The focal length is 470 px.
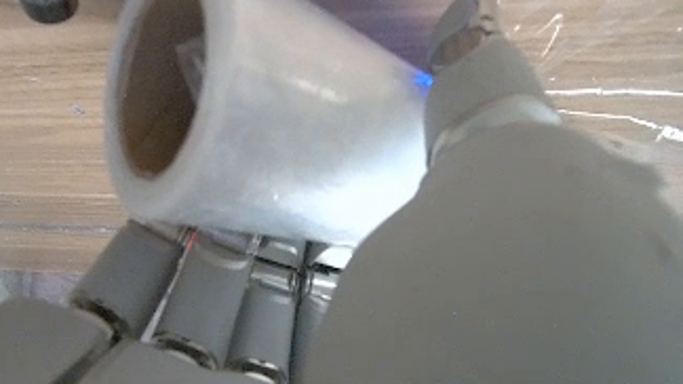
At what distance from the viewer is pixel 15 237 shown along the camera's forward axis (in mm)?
480

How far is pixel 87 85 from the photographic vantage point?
217 millimetres

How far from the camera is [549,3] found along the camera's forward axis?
0.567ft

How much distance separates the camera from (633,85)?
0.21m

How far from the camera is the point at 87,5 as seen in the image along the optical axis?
172 millimetres

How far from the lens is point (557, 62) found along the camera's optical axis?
20.0 centimetres

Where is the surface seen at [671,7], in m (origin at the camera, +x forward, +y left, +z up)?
(0.175, -0.104, 0.052)

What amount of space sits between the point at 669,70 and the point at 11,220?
0.50 m

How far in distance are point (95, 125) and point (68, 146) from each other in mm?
39

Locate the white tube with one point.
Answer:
(258, 112)

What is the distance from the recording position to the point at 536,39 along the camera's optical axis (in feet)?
0.62

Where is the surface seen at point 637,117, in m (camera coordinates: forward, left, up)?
(0.236, -0.131, 0.028)

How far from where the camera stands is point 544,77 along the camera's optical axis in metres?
0.21

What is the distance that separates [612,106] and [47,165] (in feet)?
1.06
